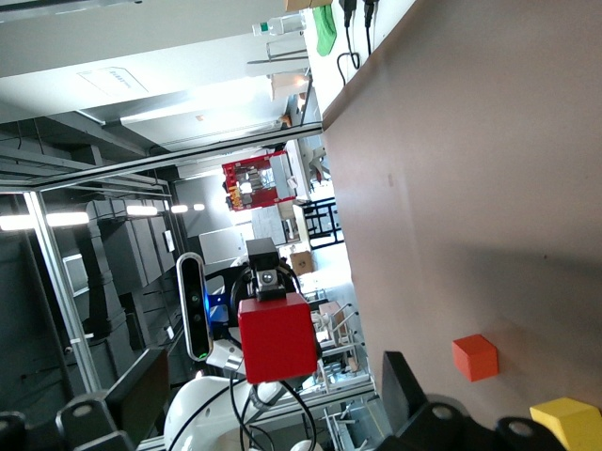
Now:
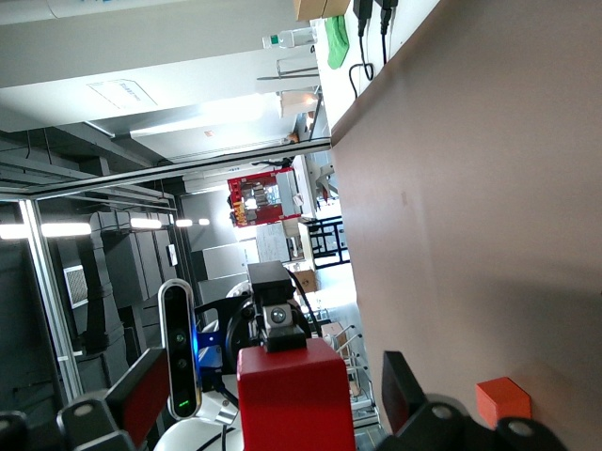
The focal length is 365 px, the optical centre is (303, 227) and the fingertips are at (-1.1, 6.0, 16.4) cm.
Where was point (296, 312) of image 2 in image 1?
[281, 275]
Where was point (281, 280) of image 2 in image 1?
[270, 252]
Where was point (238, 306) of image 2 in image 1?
[239, 273]
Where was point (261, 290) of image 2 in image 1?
[256, 260]
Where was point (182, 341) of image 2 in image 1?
[197, 300]
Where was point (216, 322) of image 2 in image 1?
[223, 287]
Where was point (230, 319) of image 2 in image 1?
[234, 284]
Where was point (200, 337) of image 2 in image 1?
[211, 298]
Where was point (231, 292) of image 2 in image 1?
[234, 263]
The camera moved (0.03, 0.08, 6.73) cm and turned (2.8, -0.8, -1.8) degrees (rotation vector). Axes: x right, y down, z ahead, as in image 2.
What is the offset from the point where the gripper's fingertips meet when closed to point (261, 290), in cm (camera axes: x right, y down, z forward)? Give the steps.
In image 1: (256, 260)
Lens distortion: small
Without the rotation = (256, 260) rotated by (-2.8, 0.8, 1.8) degrees = (260, 277)
Disparity in y = 277 - 290 = -13 px
Pixels from centre = 277 - 227 = 50 px
Depth = (focal length * move down - pixels from centre * move ahead) / disparity = (365 * 0.08 - 50 * 6.73) / (-13) = (29.2 - 336.5) / (-13) = -307.3 / (-13) = 23.6 cm
Right of the camera = (x - centre x) * depth / focal length = (261 - 303) * 23.6 / 365 = -2.7 cm
Down from the camera = (y - centre y) * depth / focal length = (290 - 227) * 23.6 / 365 = 4.1 cm
From the fingertips = (right, down, depth) - fingertips = (-2.7, 4.1, 23.6) - (-1.1, 6.0, 16.4) = (-1.6, -1.9, 7.2) cm
Between the fingers? no
